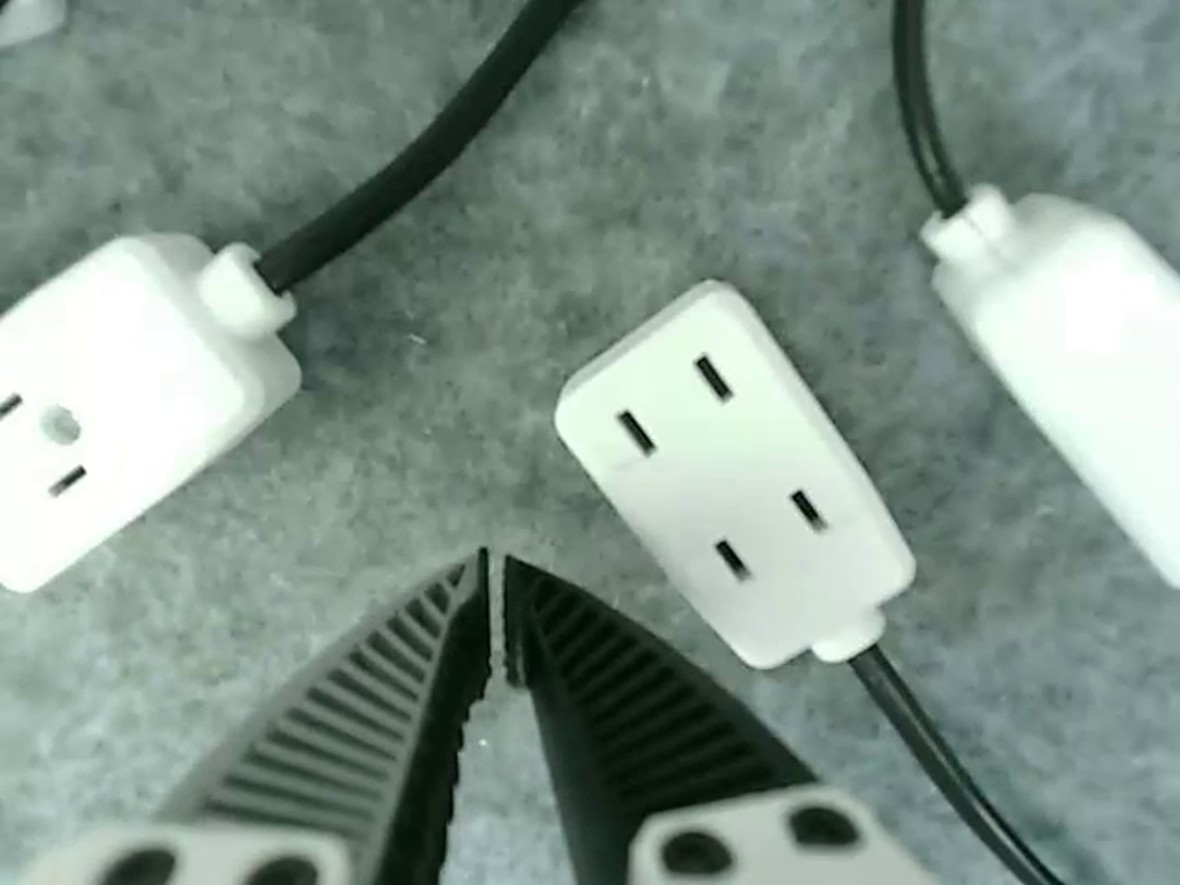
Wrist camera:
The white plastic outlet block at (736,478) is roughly 2.9 cm across.
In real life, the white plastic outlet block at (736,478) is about 5.7 cm long.
